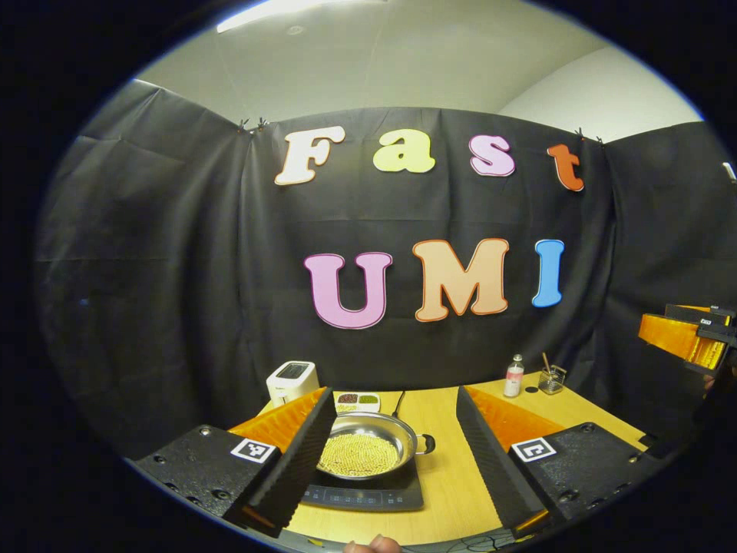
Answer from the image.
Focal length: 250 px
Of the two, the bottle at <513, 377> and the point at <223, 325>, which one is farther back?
The point at <223, 325> is farther.
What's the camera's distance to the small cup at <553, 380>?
Depth: 59.5 cm.
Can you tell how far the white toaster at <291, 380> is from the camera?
Close to 62.9 cm.
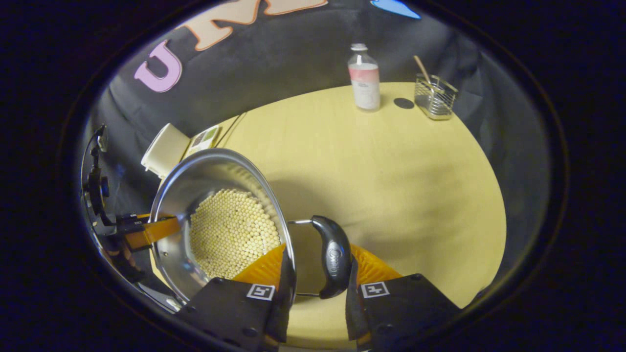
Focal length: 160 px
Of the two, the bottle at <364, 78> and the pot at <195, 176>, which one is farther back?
The bottle is farther.
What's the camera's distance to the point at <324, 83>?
Depth: 40.4 cm.
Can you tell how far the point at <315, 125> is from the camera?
Close to 34.7 cm.
